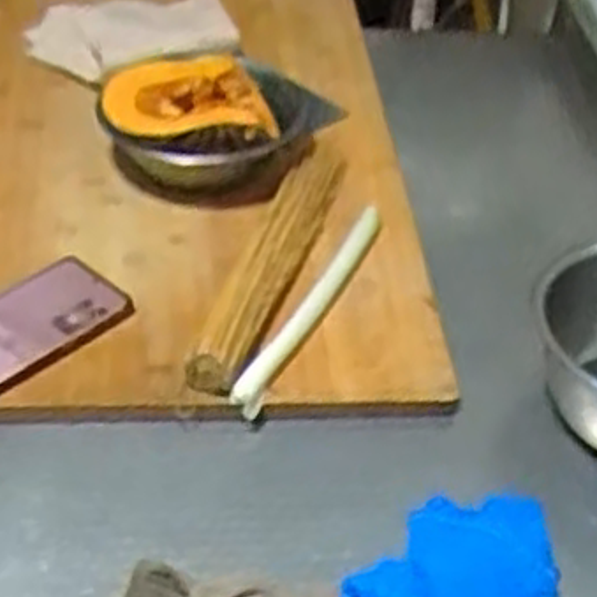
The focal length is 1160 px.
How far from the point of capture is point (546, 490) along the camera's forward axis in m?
0.76

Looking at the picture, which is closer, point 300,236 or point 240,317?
point 240,317

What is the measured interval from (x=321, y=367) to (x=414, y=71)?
59.6 centimetres

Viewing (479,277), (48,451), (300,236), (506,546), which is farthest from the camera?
(479,277)

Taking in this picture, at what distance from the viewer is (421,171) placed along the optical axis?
3.993 feet

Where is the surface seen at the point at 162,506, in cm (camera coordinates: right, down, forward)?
(-8.7, 13.4, 74.9)

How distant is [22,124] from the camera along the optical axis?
1.12m

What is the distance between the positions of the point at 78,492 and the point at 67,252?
23.1 centimetres

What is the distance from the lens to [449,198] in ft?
3.90

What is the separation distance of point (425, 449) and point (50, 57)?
590mm

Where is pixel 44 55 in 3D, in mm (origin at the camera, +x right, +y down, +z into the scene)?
(-250, -239, 1150)

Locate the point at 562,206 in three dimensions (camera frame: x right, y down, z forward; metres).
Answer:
(0.257, -0.089, 1.133)

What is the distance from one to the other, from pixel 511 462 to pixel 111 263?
13.47 inches

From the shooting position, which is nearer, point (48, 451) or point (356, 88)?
point (48, 451)

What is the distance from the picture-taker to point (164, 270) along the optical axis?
924 millimetres

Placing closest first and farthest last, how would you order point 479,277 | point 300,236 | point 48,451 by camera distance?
point 48,451, point 300,236, point 479,277

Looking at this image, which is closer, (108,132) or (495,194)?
(108,132)

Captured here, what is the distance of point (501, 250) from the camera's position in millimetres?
1127

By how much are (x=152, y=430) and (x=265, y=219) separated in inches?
8.42

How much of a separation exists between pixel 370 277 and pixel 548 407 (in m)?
0.18

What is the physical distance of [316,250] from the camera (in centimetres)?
92.3

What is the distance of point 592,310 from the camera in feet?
2.76

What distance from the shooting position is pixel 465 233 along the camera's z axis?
1.15m
